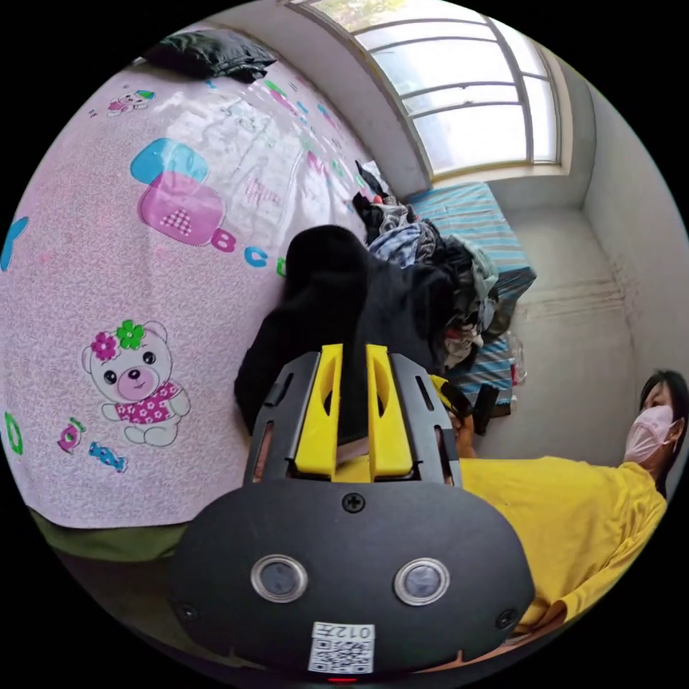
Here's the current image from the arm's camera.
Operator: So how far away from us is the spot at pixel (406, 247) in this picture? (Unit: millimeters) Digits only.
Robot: 751
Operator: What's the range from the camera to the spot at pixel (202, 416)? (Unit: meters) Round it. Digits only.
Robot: 0.18
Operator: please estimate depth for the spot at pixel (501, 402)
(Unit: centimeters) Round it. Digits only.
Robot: 116
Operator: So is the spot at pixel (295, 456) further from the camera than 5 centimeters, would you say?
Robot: Yes.
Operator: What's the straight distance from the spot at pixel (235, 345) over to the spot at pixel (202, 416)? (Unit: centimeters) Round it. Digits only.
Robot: 10
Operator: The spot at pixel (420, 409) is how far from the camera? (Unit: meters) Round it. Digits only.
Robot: 0.08
